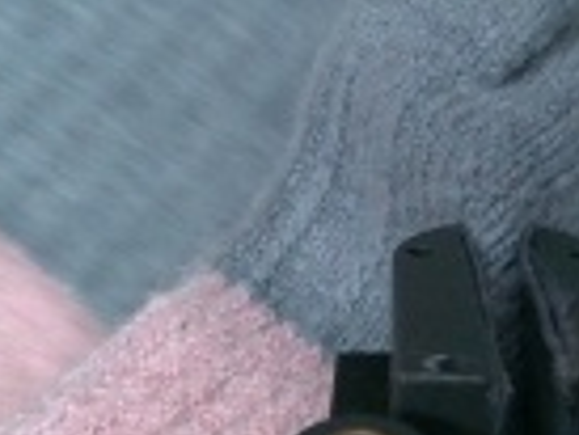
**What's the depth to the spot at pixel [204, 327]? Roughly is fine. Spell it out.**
one hundred three millimetres

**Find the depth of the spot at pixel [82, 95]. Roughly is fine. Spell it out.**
one hundred seventy-four millimetres

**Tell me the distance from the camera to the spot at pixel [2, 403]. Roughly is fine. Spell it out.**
one hundred fifty-two millimetres

